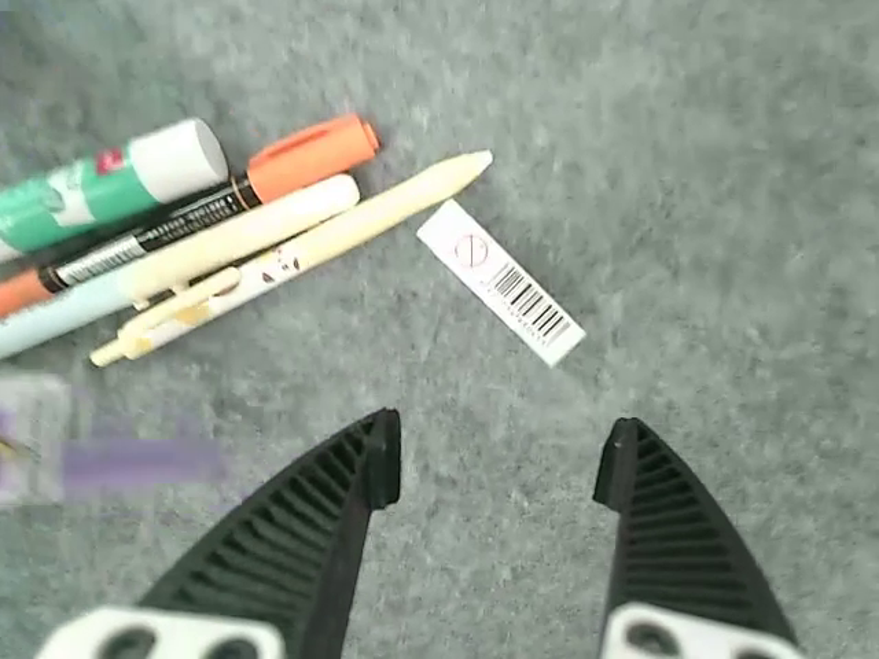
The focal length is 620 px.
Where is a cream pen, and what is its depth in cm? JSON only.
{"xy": [330, 227], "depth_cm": 18.9}
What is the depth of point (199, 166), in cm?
18.2
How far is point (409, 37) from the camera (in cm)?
19.0
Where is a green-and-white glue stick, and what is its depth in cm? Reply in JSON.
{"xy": [110, 173], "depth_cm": 18.1}
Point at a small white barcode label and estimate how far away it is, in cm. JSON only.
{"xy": [501, 282], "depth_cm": 18.5}
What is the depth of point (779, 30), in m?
0.19
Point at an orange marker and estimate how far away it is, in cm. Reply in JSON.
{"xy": [282, 158], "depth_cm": 18.6}
